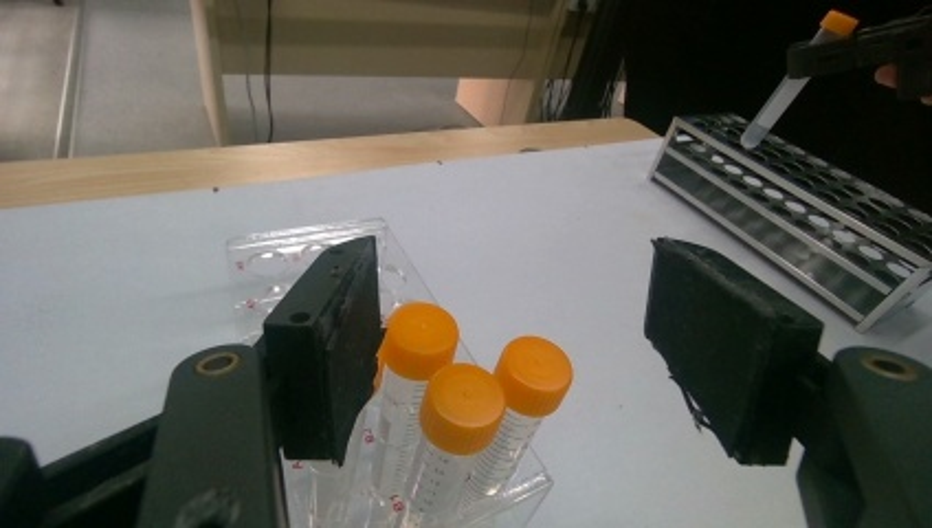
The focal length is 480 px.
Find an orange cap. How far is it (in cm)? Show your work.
Position in the image: (464, 399)
Edge pixels: (447, 452), (476, 366)
Size in the image = √((476 − 447)² + (452 − 366)²) = 91 px
Real size ≈ 2.2 cm
Distance from the camera = focal length × real size / size in the image = 480 × 2.2 / 91 = 11.6 cm
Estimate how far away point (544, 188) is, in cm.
46.8
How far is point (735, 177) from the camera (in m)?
0.459
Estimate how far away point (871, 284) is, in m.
0.367
